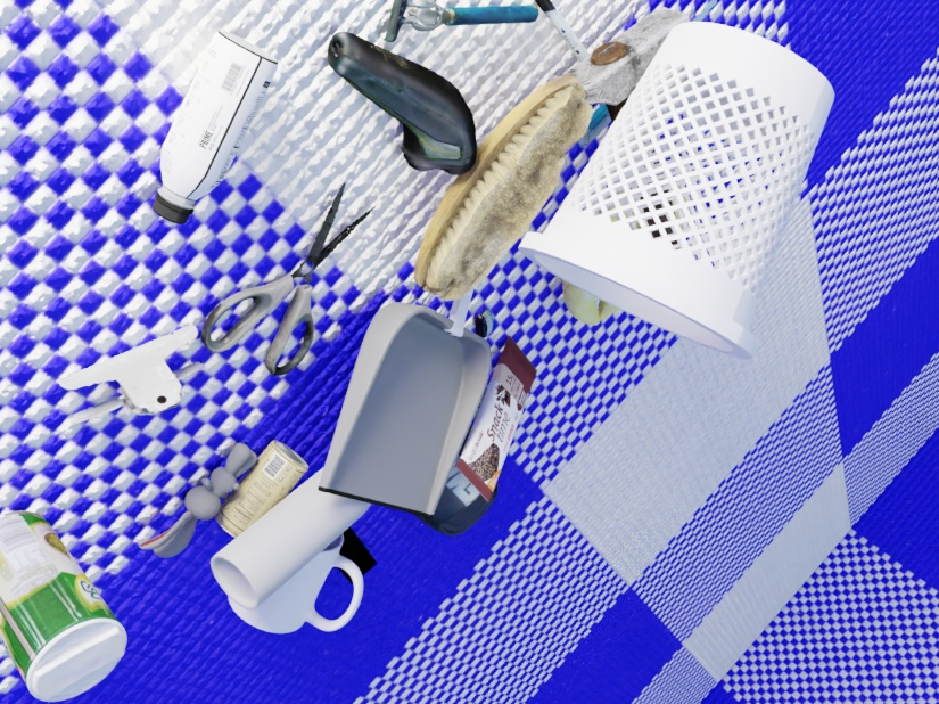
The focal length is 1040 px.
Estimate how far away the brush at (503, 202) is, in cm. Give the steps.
Opposite edges: (578, 81), (427, 291)
Physical span parallel to the image plane ≈ 19.5 cm
Span in the image = √((578 − 427)² + (291 − 81)²) = 259 px
Distance = focal length × physical span / span in the image = 1040 × 19.5 / 259 = 78.3 cm
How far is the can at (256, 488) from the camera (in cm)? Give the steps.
Opposite edges: (294, 450), (229, 535)
Physical span parallel to the image plane ≈ 8.8 cm
Span in the image = √((294 − 229)² + (535 − 450)²) = 107 px
Distance = focal length × physical span / span in the image = 1040 × 8.8 / 107 = 85.5 cm
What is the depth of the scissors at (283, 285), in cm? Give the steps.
Opposite edges: (219, 352), (367, 211)
Physical span parallel to the image plane ≈ 15.1 cm
Span in the image = √((367 − 219)² + (352 − 211)²) = 204 px
Distance = focal length × physical span / span in the image = 1040 × 15.1 / 204 = 77.0 cm
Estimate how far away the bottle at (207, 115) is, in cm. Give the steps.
Opposite edges: (247, 43), (167, 220)
Physical span parallel to the image plane ≈ 11.7 cm
Span in the image = √((247 − 167)² + (220 − 43)²) = 194 px
Distance = focal length × physical span / span in the image = 1040 × 11.7 / 194 = 62.7 cm
